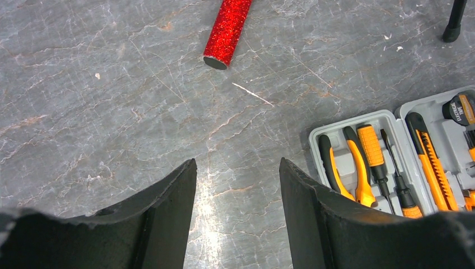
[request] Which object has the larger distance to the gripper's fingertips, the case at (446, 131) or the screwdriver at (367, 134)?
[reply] the case
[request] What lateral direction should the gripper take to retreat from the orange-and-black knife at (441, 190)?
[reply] left
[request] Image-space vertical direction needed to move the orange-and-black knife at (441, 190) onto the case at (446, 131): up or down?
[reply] up
